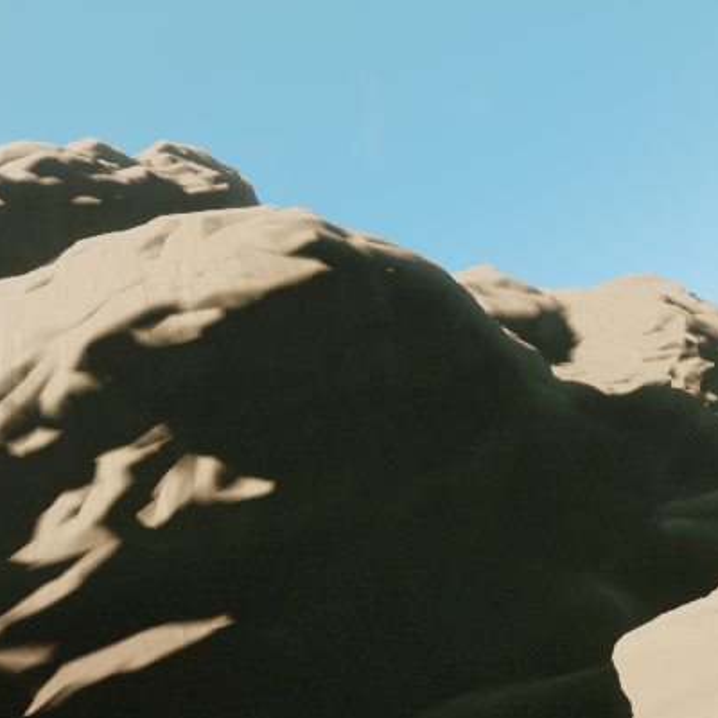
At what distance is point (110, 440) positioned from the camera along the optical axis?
93.8 feet

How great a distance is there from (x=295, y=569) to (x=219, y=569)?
3.40m

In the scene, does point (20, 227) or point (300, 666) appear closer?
point (300, 666)

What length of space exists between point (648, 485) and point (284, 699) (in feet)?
109

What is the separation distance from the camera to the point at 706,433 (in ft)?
168

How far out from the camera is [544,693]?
94.2 feet

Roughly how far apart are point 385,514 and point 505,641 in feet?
30.0

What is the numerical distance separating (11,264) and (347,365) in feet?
94.0

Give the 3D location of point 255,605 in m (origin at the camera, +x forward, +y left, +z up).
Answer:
(24.94, 4.59, -11.12)

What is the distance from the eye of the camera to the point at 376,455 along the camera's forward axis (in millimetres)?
31494

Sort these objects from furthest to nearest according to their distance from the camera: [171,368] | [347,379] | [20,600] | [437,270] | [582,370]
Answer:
[582,370]
[437,270]
[347,379]
[171,368]
[20,600]

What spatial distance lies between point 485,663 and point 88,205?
153 ft

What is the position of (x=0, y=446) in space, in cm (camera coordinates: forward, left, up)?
(2821, 1656, -429)

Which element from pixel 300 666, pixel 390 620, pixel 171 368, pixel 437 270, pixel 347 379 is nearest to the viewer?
pixel 300 666

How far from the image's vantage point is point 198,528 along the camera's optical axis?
2633cm

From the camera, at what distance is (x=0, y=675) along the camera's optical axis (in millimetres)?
20834

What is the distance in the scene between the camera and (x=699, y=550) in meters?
32.6

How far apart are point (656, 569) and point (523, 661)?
47.4 ft

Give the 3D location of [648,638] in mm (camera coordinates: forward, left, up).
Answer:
(12664, -7124, -6837)

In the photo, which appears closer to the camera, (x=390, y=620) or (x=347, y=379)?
(x=390, y=620)

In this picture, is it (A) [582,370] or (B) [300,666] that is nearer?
(B) [300,666]

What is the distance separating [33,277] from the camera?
40.4 m

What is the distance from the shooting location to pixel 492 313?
2759 inches
